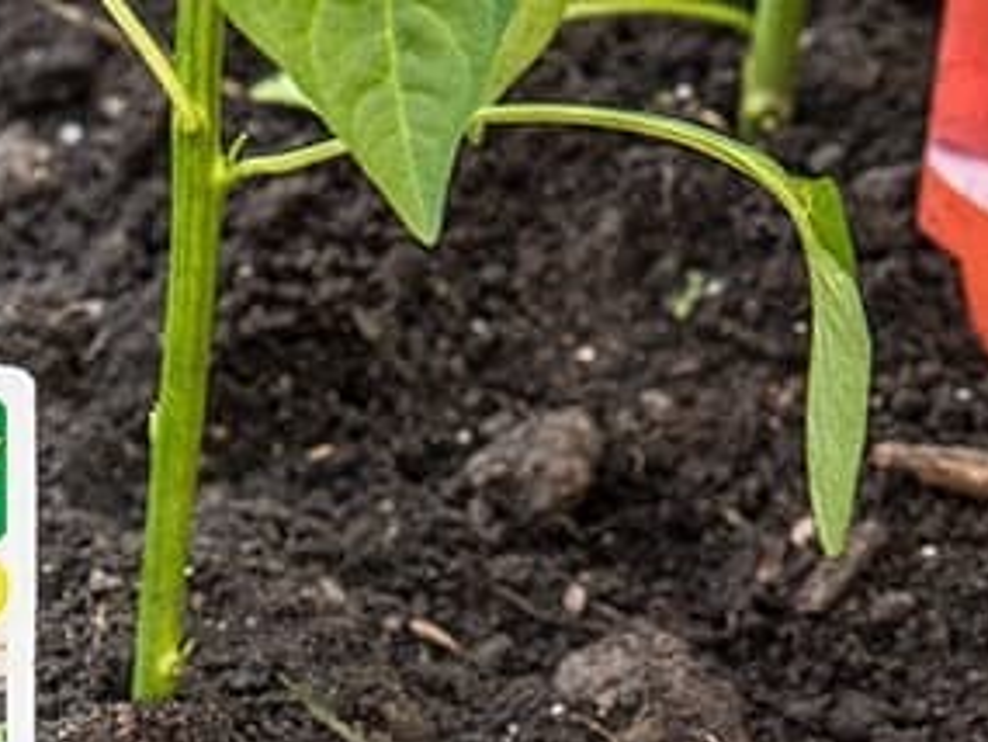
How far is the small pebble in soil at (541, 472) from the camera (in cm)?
67.6
